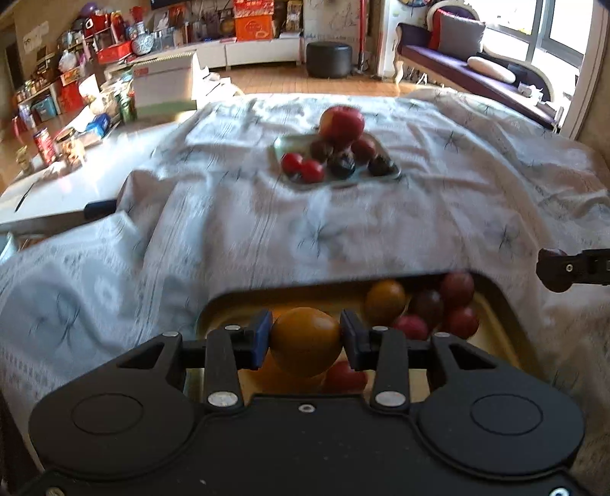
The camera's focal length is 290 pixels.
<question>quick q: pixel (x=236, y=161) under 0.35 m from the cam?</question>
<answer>no</answer>
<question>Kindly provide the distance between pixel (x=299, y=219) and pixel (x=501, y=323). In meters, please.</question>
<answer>0.259</answer>
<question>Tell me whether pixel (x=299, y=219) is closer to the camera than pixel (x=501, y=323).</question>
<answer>no</answer>
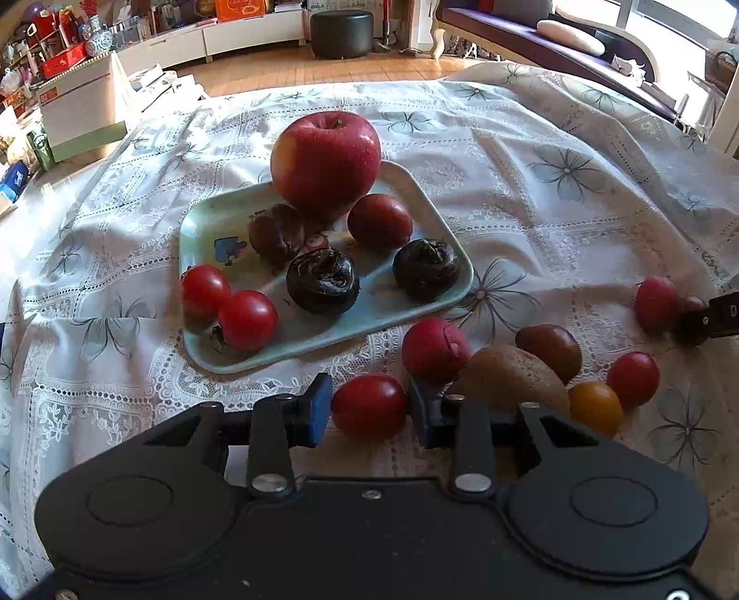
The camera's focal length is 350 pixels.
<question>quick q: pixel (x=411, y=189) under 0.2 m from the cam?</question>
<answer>no</answer>
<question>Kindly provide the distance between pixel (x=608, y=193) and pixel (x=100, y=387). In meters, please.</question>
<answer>0.418</answer>
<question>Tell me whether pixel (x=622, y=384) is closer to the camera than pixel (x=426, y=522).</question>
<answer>no</answer>
